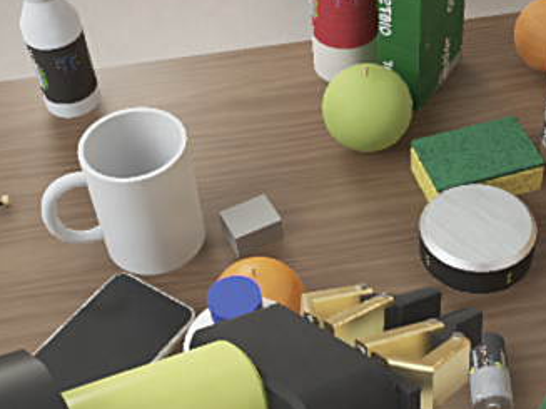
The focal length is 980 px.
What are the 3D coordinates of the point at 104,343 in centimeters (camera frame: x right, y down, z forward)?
(-11.7, 9.6, 69.7)

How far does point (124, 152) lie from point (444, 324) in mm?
400

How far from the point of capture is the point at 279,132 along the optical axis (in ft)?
2.763

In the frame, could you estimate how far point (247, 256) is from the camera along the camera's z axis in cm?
75.0

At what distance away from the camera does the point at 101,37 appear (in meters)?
2.430

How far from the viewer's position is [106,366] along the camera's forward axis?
2.242 feet

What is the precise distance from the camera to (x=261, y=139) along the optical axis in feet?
2.751

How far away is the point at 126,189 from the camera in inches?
26.75

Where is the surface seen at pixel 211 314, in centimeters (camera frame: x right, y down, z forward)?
(-3.3, 6.0, 54.0)

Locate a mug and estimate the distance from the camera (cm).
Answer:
(136, 209), 69.4 cm

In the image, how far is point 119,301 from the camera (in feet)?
2.366

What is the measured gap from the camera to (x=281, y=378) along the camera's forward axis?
1.168 ft
